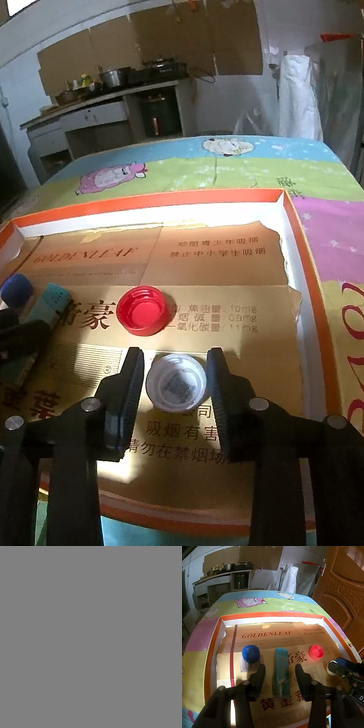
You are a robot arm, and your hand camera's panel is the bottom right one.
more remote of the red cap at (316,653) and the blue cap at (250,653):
red cap
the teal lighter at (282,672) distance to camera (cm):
12.2
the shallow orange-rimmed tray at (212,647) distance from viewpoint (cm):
11.4
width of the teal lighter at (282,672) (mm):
22
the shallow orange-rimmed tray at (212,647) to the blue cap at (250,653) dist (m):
0.074
